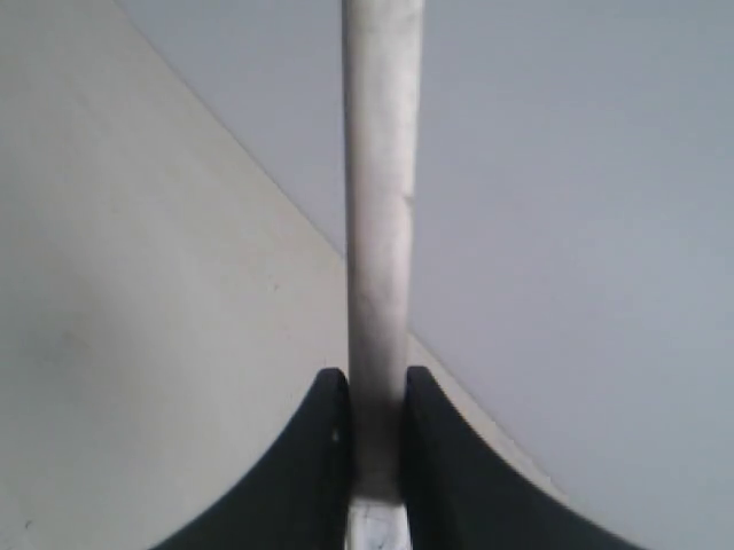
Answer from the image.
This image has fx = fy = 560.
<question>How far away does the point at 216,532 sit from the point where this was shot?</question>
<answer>6.4 cm</answer>
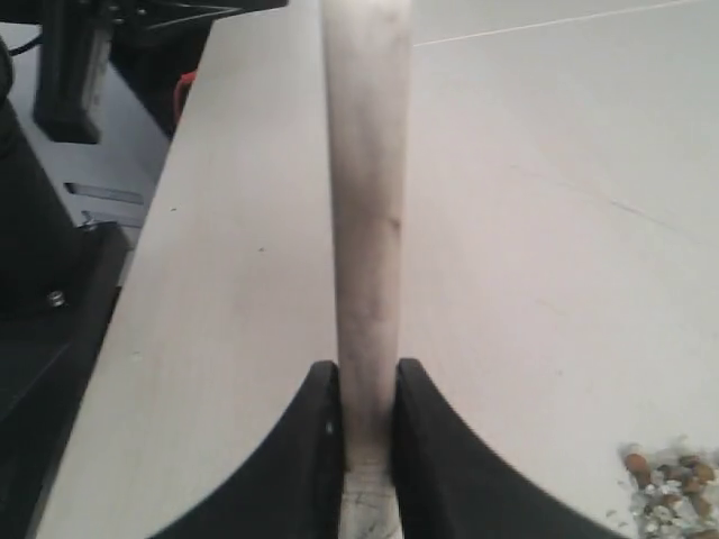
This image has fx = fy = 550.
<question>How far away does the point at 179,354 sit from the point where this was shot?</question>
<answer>33.1 cm</answer>
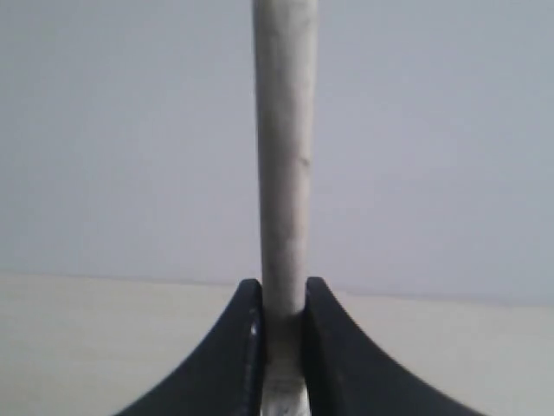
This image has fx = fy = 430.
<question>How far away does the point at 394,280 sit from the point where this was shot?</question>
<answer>44.3 cm</answer>
